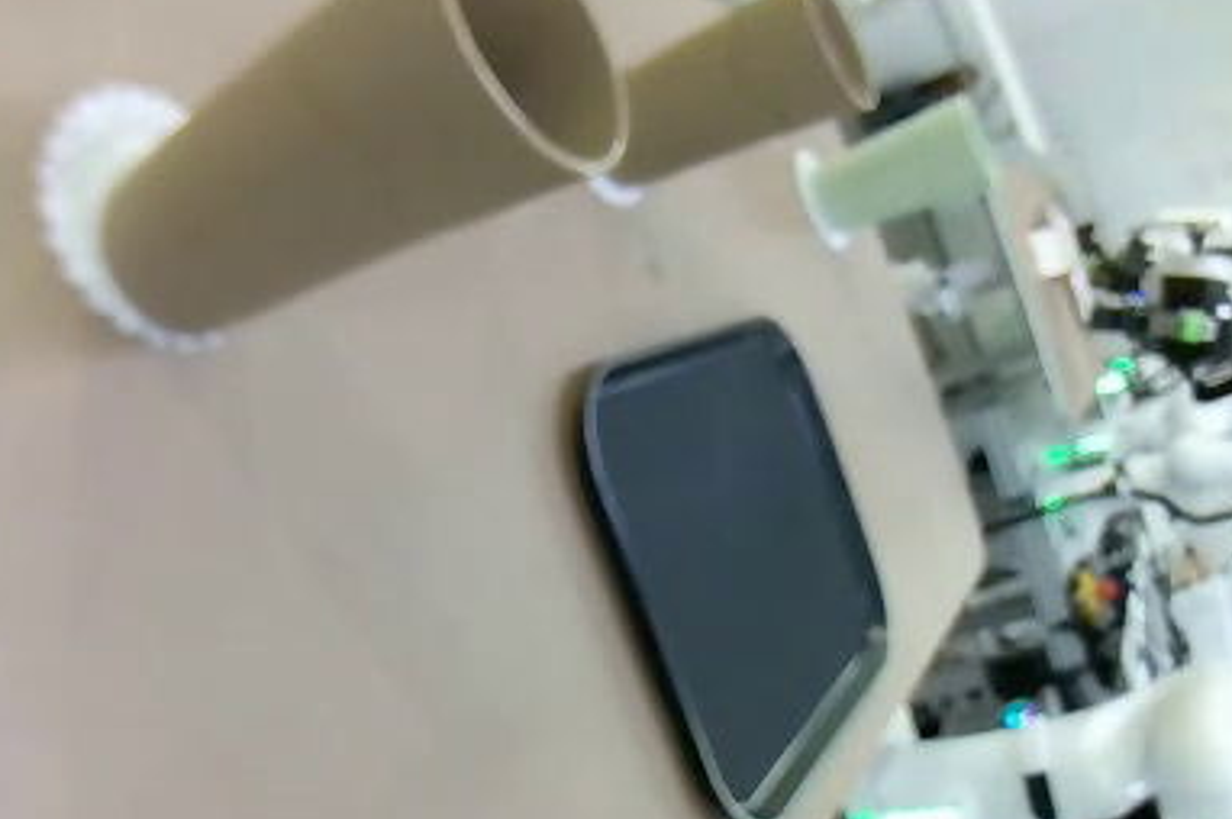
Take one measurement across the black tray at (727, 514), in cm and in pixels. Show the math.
Real span ≈ 25.9 cm
Edge pixels: (669, 351), (813, 758)
Span in the image = sqrt((813 - 669)^2 + (758 - 351)^2) = 432 px
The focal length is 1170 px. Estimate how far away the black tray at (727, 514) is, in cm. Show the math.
Distance = focal length * real span / span in the image = 1170 * 25.9 / 432 = 70.1 cm
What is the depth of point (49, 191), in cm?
32.7
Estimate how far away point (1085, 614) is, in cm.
250.2
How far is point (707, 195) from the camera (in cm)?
80.3
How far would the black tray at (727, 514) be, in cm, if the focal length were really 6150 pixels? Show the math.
Distance = focal length * real span / span in the image = 6150 * 25.9 / 432 = 368.7 cm
